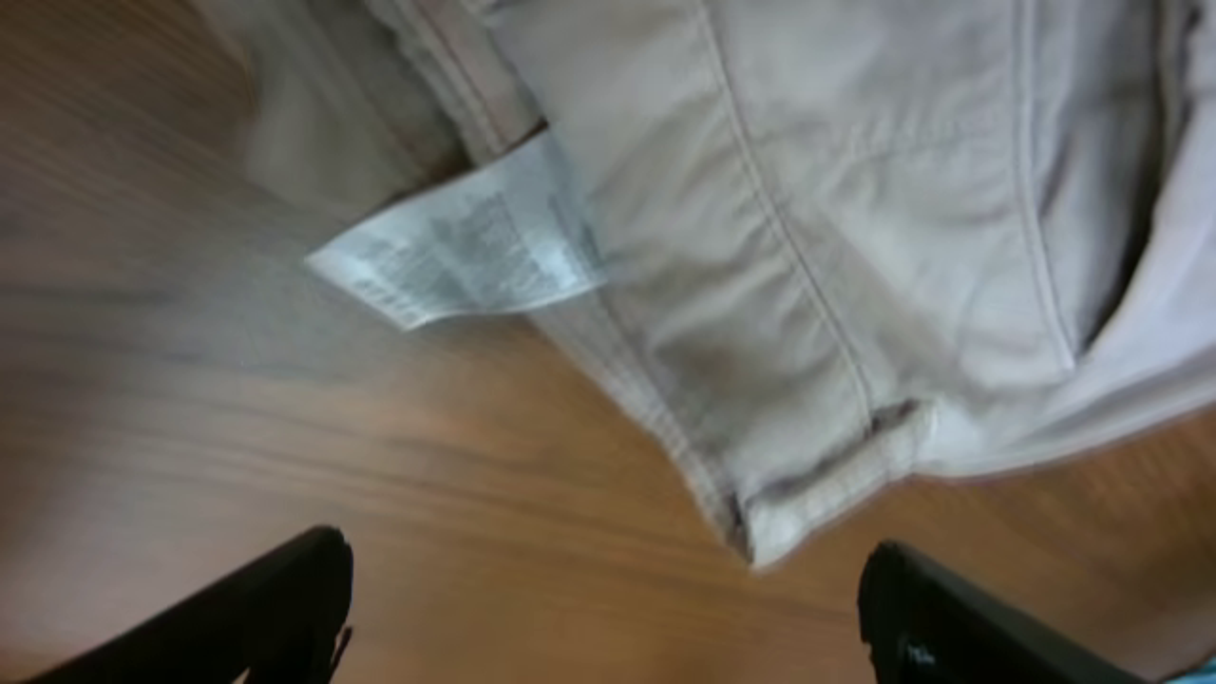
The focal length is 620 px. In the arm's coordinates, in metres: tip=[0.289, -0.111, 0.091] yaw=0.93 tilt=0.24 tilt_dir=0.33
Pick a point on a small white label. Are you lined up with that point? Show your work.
Small white label: pixel (479, 247)
Where the gripper would land: (540, 281)
Error right in the image ≈ -0.016 m
Error up in the image ≈ 0.011 m
Image right, in the arm's axes = (cos(yaw), sin(yaw)) = (cos(0.93), sin(0.93)) = (0.598, 0.802)
Image up, in the arm's axes = (-sin(yaw), cos(yaw)) = (-0.802, 0.598)
Move = error right × image right + error up × image up = -0.016 × (0.598, 0.802) + 0.011 × (-0.802, 0.598) = (-0.018, -0.006) m
Target = tip + move = (0.289, -0.111) + (-0.018, -0.006) = (0.271, -0.117) m
Distance to move = √((-0.018)² + (-0.006)²) = 0.019 m
Lined up (within 0.02 m)? 0.019 < 0.02, so yes
